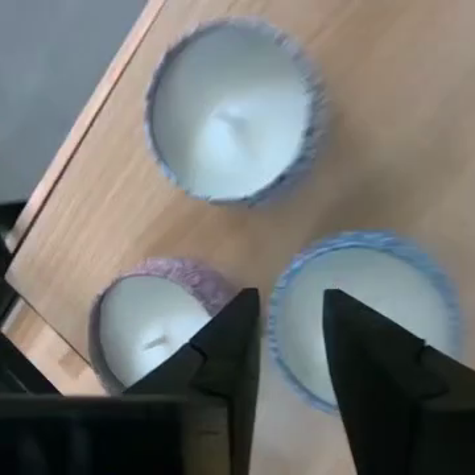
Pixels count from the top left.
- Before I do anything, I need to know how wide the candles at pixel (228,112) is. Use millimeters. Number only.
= 58
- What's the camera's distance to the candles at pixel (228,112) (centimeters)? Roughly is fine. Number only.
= 14
